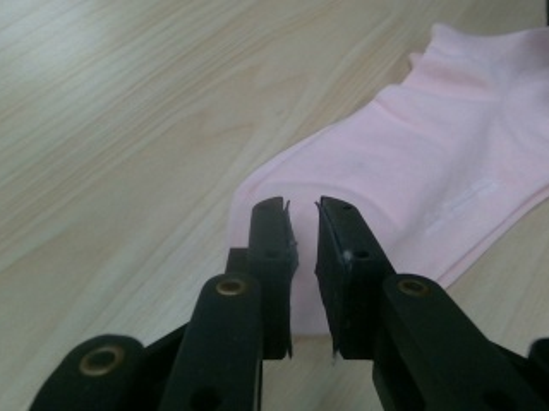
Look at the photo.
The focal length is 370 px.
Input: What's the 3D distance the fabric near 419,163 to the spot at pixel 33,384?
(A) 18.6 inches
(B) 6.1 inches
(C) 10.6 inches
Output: (B)
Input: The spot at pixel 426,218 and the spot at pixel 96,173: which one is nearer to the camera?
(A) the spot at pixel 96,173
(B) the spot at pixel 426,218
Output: (B)
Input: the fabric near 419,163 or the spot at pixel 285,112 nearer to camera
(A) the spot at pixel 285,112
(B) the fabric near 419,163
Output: (B)
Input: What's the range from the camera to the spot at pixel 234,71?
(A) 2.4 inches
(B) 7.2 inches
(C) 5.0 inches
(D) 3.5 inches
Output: (B)
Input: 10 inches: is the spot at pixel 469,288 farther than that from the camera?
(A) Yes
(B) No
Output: (B)
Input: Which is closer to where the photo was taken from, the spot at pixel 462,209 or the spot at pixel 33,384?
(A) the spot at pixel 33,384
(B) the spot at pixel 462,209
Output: (A)
